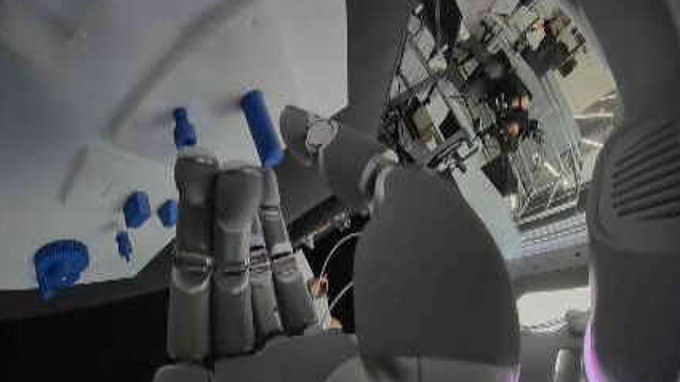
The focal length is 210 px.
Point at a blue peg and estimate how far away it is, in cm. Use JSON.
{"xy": [261, 127], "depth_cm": 12.7}
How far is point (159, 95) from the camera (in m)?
0.088
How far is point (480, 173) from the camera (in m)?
2.497
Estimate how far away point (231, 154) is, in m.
0.180
